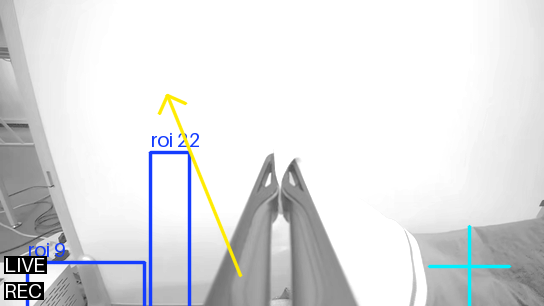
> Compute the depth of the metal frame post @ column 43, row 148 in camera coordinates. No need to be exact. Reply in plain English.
Estimated at 36 cm.
